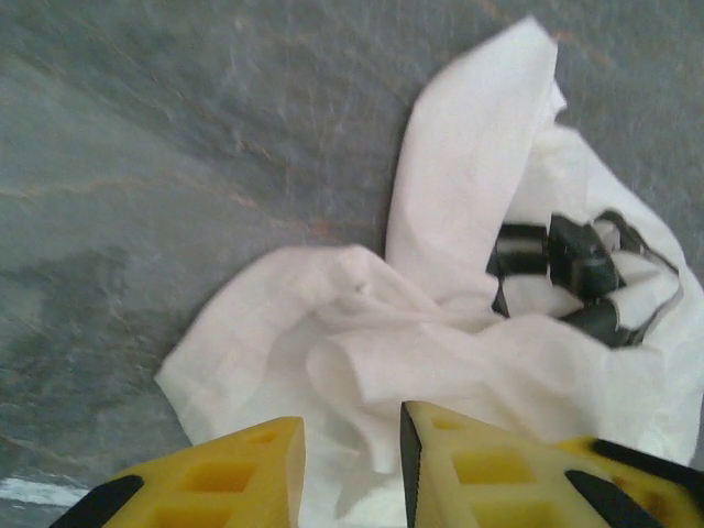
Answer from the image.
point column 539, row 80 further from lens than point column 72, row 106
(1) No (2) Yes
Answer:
(2)
